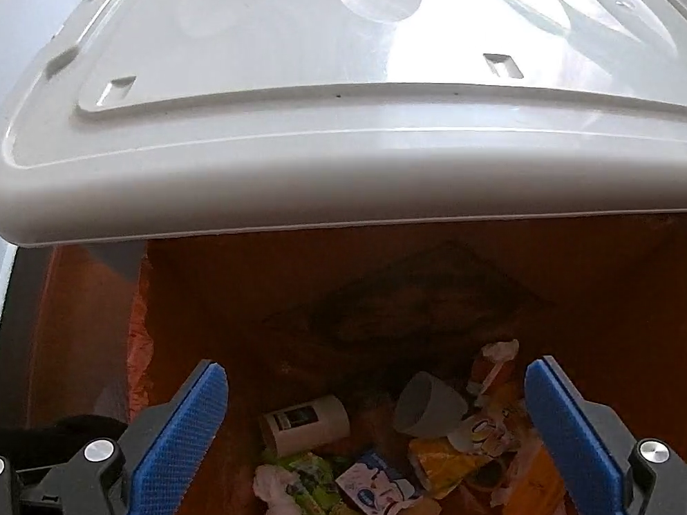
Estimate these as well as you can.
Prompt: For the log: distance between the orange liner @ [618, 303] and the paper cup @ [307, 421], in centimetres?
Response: Between the orange liner @ [618, 303] and the paper cup @ [307, 421], the distance is 30.2 centimetres.

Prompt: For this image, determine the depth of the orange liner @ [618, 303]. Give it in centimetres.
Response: The orange liner @ [618, 303] lies at roughly 32.2 centimetres from the camera.

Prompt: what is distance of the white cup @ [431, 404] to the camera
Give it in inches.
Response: The white cup @ [431, 404] has a depth from the camera of 15.5 inches.

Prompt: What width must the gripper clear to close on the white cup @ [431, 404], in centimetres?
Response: A gripper closing on the white cup @ [431, 404] needs an opening of about 6.7 centimetres.

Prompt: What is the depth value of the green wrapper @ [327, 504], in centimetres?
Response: From where the picture was taken, the green wrapper @ [327, 504] is about 35.5 centimetres away.

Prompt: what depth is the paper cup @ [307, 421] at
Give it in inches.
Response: The depth of the paper cup @ [307, 421] is 14.9 inches.

